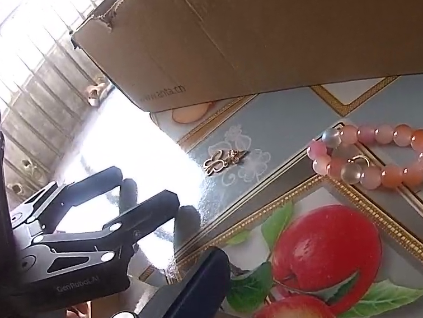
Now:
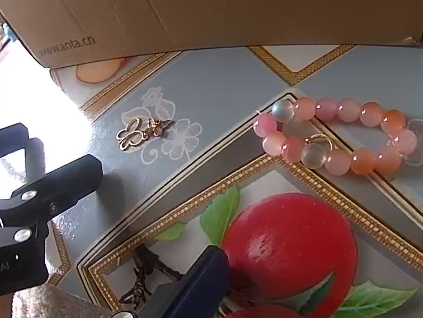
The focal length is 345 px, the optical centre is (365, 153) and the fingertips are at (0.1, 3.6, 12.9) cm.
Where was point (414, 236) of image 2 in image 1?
out of view
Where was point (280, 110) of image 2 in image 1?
[328, 137]
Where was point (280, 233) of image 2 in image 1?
[321, 237]
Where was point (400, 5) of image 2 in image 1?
out of view
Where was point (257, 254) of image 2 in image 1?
[301, 255]
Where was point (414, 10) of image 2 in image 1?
out of view
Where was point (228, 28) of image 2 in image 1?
[288, 72]
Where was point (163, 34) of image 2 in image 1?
[239, 81]
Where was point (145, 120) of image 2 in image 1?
[226, 152]
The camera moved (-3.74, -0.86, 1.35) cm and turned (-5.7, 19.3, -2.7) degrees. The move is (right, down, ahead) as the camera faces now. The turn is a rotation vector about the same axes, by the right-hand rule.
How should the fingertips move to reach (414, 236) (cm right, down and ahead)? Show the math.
Same point in image 1: out of view, so can't triangulate
Estimated depth ≈ 11.9 cm
Right of the camera = (x - centre x) * depth / focal length = (414 - 365) * 11.9 / 345 = 1.7 cm
Down from the camera = (y - centre y) * depth / focal length = (236 - 153) * 11.9 / 345 = 2.9 cm
From the fingertips = (right, down, depth) - fingertips = (1.7, 2.9, 11.9) - (0.1, 3.6, 12.9) = (1.6, -0.7, -1.0) cm
Between the fingers? yes
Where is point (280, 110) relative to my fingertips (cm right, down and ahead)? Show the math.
Same point in image 1: (328, 137)
Lens distortion: small
With the camera's turn undone = (328, 137) rotated by (5.7, -19.3, 2.7) degrees = (202, 94)
Parallax in x = 202 - 280 = -78 px
Pixels from centre = 202 - 365 = -163 px
Depth = (focal length * move right - pixels from centre * move ahead) / parallax = (345 * (-3.74) - (-163) * 1.35) / (-78) = (-1290.3 - (-220.05)) / (-78) = -1070.25 / (-78) = 13.7 cm
Right of the camera ≈ -3.5 cm
Down from the camera ≈ -1.8 cm
From the fingertips = (right, down, depth) - fingertips = (-3.5, -1.8, 13.7) - (0.1, 3.6, 12.9) = (-3.6, -5.4, 0.8) cm
Between the fingers? no
